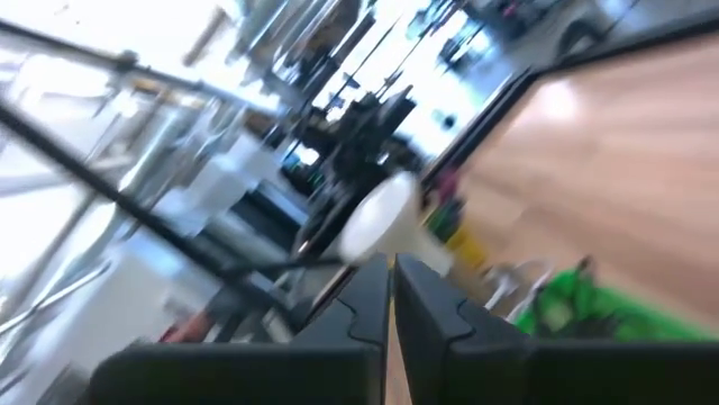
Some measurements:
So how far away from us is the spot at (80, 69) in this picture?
About 118.5 inches
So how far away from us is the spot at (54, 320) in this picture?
About 154.6 inches
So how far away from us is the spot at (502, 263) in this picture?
About 16.5 inches
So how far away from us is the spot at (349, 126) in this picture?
About 23.3 inches
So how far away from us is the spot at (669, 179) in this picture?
About 12.1 inches
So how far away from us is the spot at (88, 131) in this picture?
About 135.5 inches
